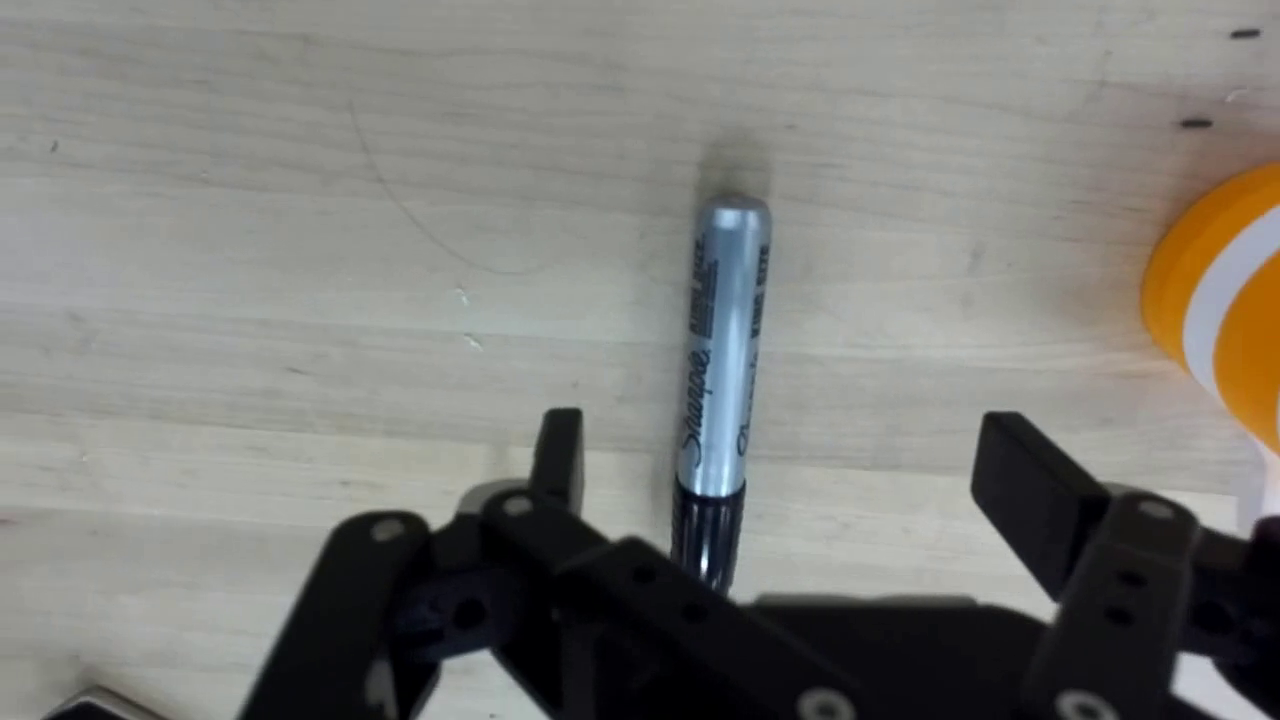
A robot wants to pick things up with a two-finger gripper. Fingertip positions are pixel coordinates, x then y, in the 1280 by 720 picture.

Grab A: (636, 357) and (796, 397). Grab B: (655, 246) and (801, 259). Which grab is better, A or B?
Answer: A

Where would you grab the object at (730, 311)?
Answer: [[649, 381], [783, 387]]

